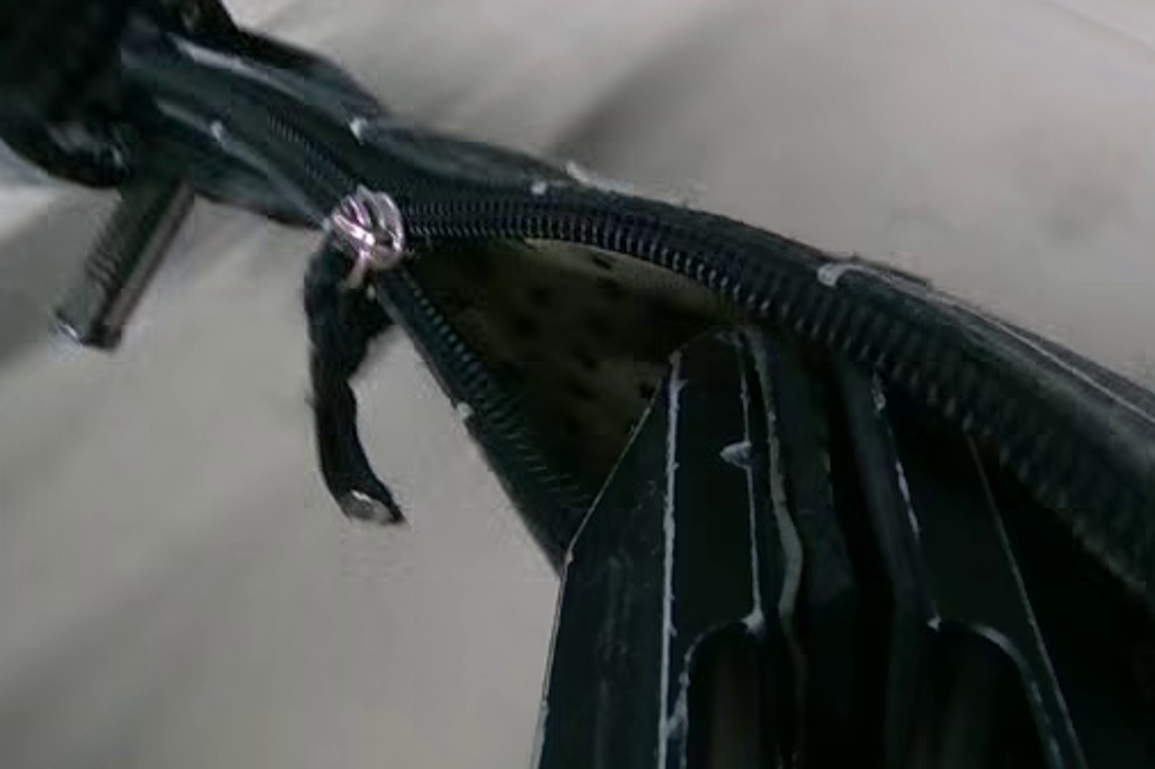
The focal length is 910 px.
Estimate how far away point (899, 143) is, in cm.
25.2
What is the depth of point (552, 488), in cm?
10.0
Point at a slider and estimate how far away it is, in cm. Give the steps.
Position in the image: (369, 234)
Edges: (348, 197), (384, 271)
Size in the image = √((384 - 348)² + (271 - 197)²) = 82 px
Actual size ≈ 1.0 cm
Depth = focal length · actual size / size in the image = 910 · 1.0 / 82 = 11.1 cm
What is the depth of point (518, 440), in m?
0.104
